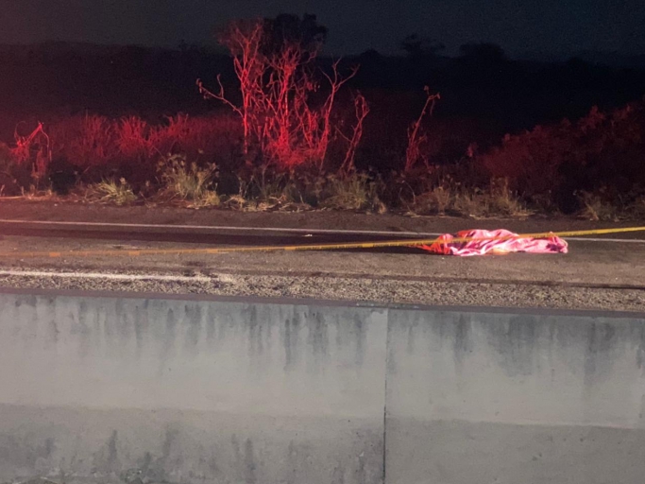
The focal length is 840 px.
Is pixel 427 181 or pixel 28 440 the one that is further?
pixel 427 181

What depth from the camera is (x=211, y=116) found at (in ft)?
86.2

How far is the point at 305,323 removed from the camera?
3.97 meters

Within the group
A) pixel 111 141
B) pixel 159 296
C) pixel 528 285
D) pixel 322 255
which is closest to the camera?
pixel 159 296

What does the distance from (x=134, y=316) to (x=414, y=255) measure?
6.06 m

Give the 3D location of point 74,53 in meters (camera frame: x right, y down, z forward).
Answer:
(-16.51, -12.53, 55.98)

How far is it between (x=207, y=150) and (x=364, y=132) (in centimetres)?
709

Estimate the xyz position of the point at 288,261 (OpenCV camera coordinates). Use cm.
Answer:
(-38, 21, 929)

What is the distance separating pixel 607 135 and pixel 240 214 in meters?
8.37

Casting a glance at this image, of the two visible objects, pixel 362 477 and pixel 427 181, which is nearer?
pixel 362 477

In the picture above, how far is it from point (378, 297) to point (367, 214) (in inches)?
241

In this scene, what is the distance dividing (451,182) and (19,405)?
40.8 feet

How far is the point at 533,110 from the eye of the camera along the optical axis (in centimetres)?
3684

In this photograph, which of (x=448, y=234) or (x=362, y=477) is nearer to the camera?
(x=362, y=477)

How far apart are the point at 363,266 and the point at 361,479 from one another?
5.10 m

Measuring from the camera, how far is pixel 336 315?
3961mm

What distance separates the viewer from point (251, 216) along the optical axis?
43.1ft

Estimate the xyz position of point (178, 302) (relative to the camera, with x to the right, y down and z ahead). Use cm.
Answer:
(-69, 29, 403)

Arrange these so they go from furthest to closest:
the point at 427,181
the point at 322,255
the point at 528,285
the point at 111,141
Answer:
1. the point at 111,141
2. the point at 427,181
3. the point at 322,255
4. the point at 528,285

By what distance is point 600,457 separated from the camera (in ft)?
13.0

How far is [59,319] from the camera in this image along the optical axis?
4.07 m

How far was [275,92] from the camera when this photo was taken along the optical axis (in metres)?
18.7

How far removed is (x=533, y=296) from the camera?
768 cm
